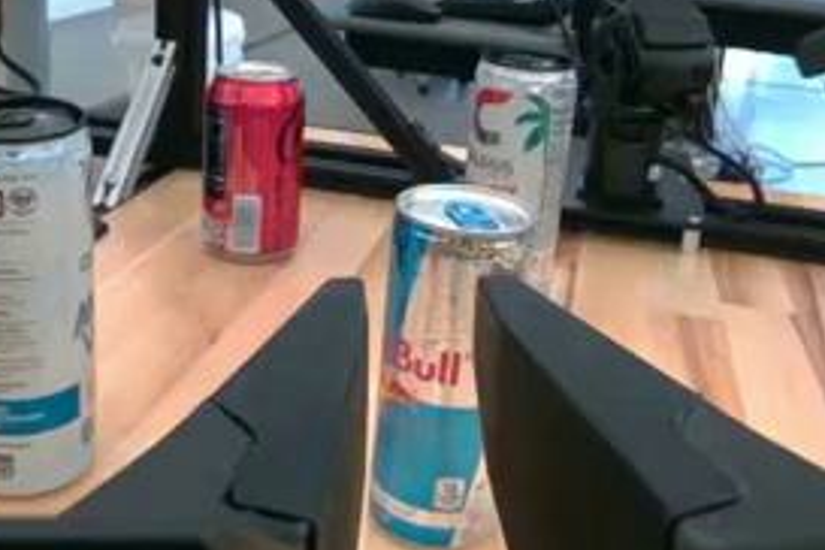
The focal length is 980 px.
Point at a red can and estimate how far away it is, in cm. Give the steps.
Pixel: (255, 119)
Endpoints: (249, 258), (257, 62)
Apparent size = √((257 - 249)² + (258 - 62)²) = 196 px
Physical size ≈ 12.4 cm
Depth = focal length · physical size / apparent size = 980 · 12.4 / 196 = 62.0 cm
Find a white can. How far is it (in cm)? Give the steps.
Pixel: (515, 152)
Endpoints: (466, 163), (565, 174)
Apparent size = √((565 - 466)² + (174 - 163)²) = 100 px
Physical size ≈ 5.6 cm
Depth = focal length · physical size / apparent size = 980 · 5.6 / 100 = 54.9 cm
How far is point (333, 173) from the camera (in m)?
0.782
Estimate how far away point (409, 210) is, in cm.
35.2
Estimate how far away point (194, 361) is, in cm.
50.5
